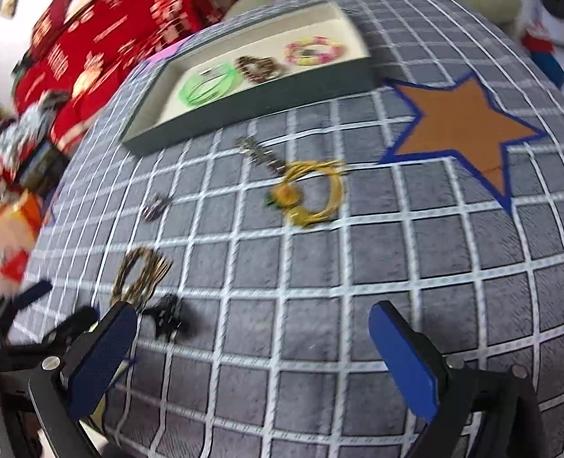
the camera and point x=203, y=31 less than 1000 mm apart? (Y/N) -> Y
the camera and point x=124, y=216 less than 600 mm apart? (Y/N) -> Y
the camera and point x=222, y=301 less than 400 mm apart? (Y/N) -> Y
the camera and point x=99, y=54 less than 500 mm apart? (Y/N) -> N
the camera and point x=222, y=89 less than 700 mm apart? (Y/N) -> Y
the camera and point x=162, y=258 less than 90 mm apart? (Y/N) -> N
